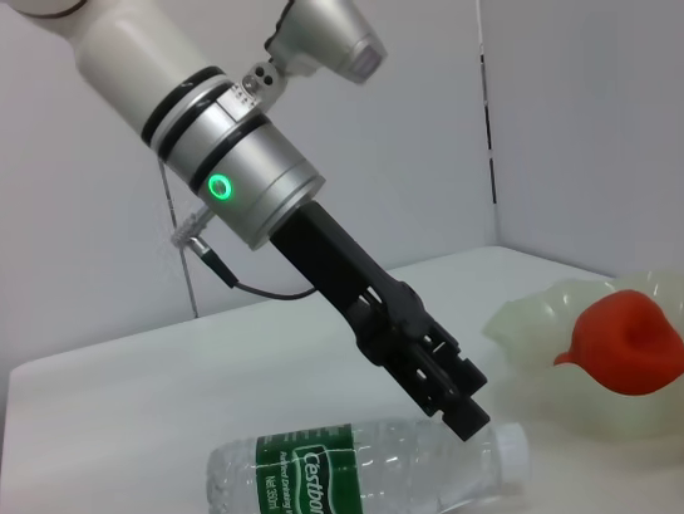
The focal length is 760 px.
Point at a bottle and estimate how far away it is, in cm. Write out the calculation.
Pixel: (291, 489)
Edges: (209, 502), (527, 453)
Size in the image = sqrt((527 - 209)^2 + (502 - 453)^2) = 322 px
Physical size ≈ 17.5 cm
Depth = focal length * physical size / size in the image = 760 * 17.5 / 322 = 41.3 cm
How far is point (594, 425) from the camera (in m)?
0.49
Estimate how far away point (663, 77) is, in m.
0.66
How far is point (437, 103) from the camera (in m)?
0.90
